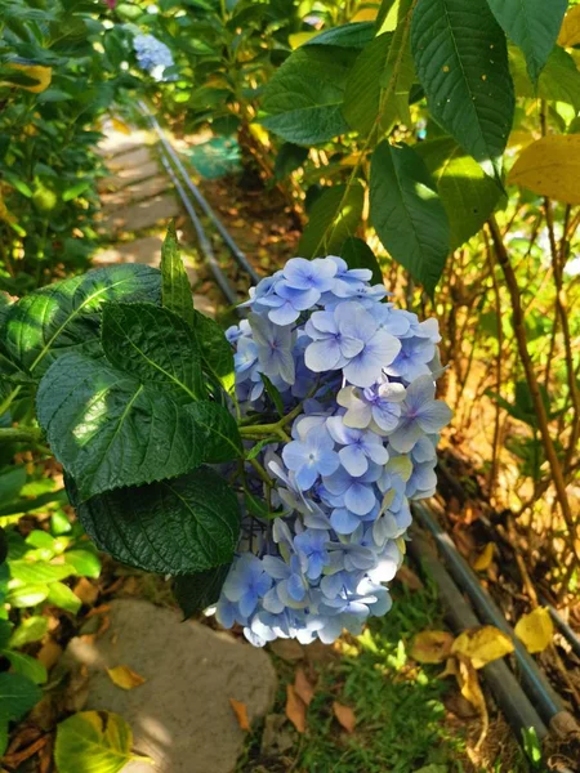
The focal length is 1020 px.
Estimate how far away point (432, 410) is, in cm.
59.9
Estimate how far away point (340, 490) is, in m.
0.59
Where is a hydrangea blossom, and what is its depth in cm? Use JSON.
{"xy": [328, 450], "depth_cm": 58.9}
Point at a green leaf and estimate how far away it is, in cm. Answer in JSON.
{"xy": [166, 523], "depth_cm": 58.2}
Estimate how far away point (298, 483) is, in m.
0.59
